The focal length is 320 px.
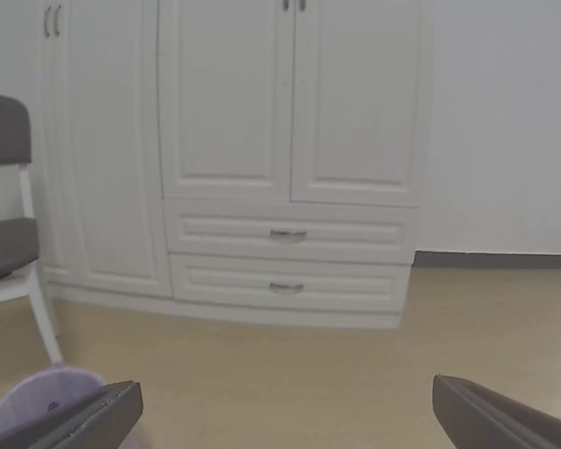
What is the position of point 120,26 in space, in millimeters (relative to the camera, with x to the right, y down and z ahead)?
(-484, -599, 802)

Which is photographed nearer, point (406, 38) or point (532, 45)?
point (406, 38)

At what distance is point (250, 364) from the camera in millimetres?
881

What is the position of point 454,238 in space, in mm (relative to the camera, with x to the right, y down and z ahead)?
(880, 68, 1480)

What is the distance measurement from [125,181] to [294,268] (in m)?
0.608

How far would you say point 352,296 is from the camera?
100.4 cm

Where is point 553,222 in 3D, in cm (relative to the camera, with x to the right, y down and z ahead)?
(148.6, -1.1, 139.1)

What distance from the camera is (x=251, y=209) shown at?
3.084ft

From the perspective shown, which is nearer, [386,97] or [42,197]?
[386,97]

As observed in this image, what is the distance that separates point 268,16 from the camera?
2.549 ft

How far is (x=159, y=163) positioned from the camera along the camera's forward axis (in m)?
0.923

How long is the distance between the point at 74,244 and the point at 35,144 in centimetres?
39.1

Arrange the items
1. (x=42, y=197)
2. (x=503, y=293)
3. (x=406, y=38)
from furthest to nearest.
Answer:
(x=503, y=293) > (x=42, y=197) > (x=406, y=38)

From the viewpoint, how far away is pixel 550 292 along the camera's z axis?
123.5cm

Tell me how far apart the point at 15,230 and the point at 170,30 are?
26.91 inches

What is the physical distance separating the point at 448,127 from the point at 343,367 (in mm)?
1138

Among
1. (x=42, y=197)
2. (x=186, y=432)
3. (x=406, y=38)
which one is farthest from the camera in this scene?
(x=42, y=197)

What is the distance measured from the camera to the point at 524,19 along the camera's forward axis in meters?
1.100

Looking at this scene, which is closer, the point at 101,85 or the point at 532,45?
the point at 101,85

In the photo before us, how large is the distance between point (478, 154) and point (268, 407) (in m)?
1.394

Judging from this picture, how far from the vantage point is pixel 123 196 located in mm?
966

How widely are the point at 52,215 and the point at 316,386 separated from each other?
1071mm

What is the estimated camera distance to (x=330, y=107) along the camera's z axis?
2.760ft
